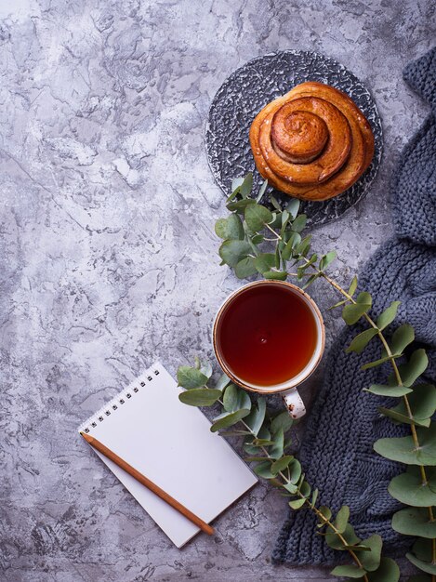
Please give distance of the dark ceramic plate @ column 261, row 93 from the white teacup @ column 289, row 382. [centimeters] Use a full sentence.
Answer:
The white teacup @ column 289, row 382 lies at a distance from the dark ceramic plate @ column 261, row 93 of about 27.6 centimeters.
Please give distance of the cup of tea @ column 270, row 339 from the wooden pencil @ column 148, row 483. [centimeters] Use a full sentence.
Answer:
The wooden pencil @ column 148, row 483 lies at a distance from the cup of tea @ column 270, row 339 of about 18.3 centimeters.
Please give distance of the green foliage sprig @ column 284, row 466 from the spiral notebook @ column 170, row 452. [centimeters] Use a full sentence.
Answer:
The spiral notebook @ column 170, row 452 lies at a distance from the green foliage sprig @ column 284, row 466 of about 11.5 centimeters.
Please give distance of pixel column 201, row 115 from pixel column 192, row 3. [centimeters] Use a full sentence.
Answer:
Pixel column 192, row 3 lies at a distance from pixel column 201, row 115 of about 11.0 centimeters.
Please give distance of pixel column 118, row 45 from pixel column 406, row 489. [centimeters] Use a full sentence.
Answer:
Pixel column 406, row 489 lies at a distance from pixel column 118, row 45 of about 50.1 centimeters.
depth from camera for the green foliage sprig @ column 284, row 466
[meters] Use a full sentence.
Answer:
Measured from the camera, the green foliage sprig @ column 284, row 466 is 0.891 meters away.
